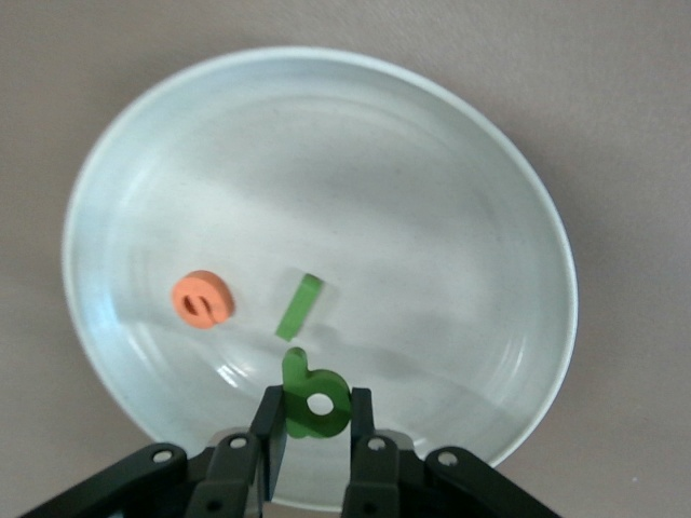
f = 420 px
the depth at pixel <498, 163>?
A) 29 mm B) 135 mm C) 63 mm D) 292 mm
B
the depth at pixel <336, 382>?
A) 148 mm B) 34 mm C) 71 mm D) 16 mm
A
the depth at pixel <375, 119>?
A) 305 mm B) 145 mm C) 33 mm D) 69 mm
B
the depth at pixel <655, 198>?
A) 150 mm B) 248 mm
A
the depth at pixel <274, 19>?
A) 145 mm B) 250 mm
A
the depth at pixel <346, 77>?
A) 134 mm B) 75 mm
A
